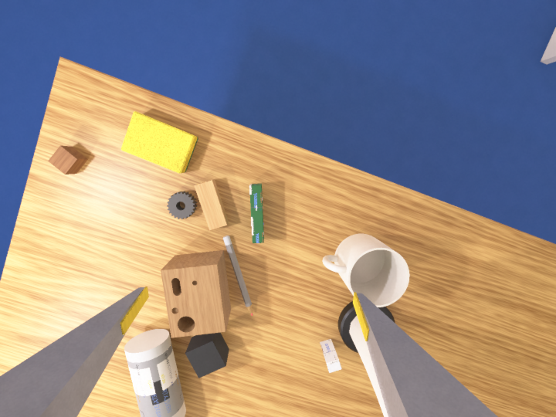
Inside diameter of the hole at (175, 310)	0.9 centimetres
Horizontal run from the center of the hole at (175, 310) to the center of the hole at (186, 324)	2.5 centimetres
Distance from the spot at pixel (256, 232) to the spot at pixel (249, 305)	12.7 centimetres
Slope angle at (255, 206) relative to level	0°
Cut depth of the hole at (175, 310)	0.5 centimetres
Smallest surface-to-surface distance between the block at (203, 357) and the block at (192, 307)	2.6 centimetres
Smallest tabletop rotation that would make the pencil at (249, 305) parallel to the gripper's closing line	72°
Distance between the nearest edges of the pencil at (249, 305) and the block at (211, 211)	1.9 centimetres
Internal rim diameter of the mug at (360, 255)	7.9 centimetres
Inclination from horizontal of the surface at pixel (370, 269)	0°
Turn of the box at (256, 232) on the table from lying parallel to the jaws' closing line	86°
